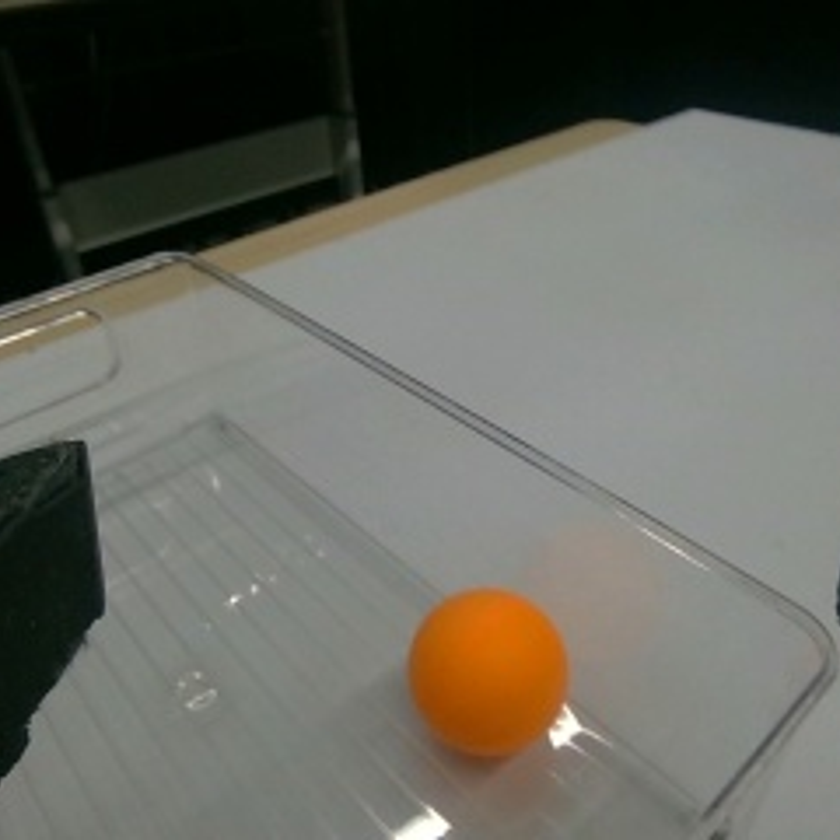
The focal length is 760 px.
real distance the ball near (488, 673) to the tray near (362, 358) (cm): 10
width of the ball near (488, 673) (cm): 4
deeper of the ball near (488, 673) and the tray near (362, 358): tray
